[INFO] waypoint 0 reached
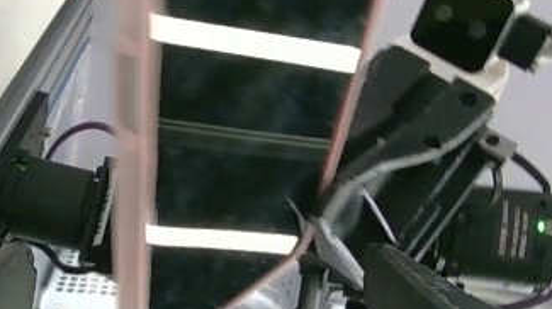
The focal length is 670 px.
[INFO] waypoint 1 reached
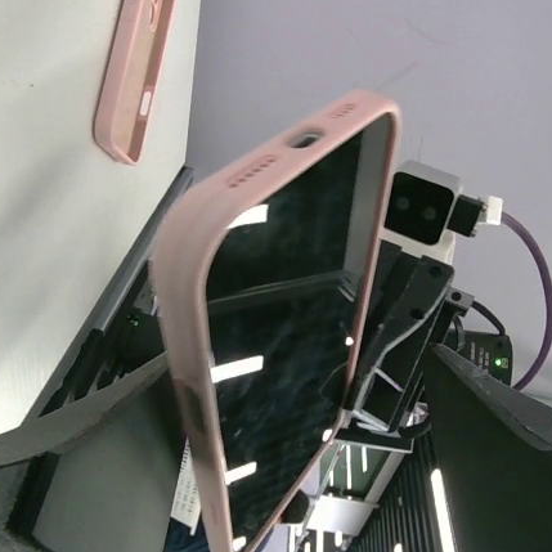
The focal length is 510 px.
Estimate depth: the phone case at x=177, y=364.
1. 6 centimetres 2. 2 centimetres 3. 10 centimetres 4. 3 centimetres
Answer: 3
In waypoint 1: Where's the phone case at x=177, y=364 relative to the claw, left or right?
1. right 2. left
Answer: 2
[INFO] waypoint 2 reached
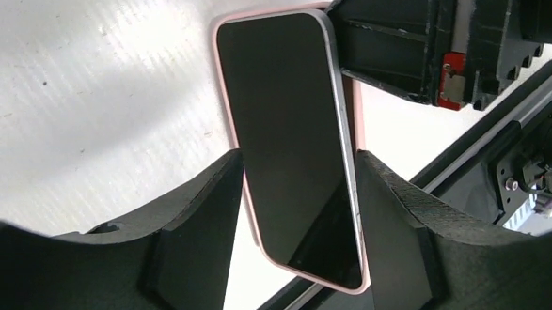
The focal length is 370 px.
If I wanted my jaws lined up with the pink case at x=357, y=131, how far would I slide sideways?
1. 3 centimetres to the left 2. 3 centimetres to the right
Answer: 2
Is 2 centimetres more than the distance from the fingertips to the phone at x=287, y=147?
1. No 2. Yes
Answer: 1
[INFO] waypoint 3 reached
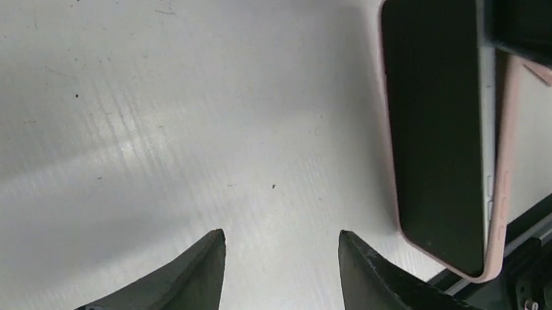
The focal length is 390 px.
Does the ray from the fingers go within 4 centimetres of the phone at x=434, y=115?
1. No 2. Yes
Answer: 1
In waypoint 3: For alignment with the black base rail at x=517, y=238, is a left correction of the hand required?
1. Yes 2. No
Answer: 2
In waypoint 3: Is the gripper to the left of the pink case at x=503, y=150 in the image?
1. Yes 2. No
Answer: 1
